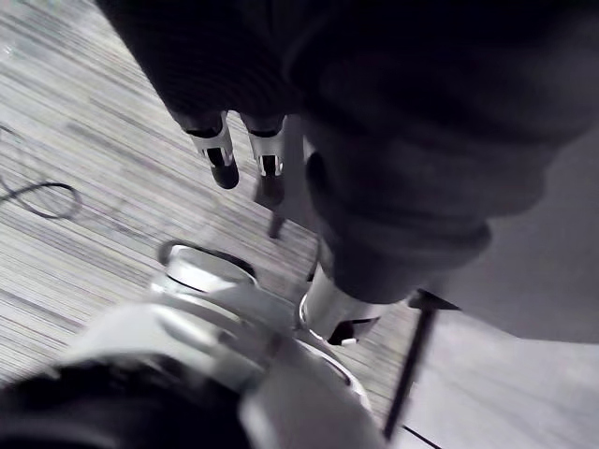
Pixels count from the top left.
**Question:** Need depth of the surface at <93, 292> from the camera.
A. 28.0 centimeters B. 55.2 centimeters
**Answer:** B

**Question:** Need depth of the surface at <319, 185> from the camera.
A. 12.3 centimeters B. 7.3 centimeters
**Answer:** B

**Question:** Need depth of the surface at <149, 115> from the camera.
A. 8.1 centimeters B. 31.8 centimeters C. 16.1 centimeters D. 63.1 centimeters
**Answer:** D

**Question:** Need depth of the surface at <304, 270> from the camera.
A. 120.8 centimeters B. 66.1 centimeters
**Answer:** B

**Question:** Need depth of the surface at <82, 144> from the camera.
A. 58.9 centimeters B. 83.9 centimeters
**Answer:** A

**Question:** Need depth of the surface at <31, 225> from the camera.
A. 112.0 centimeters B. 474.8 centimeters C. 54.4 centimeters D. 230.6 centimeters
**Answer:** C

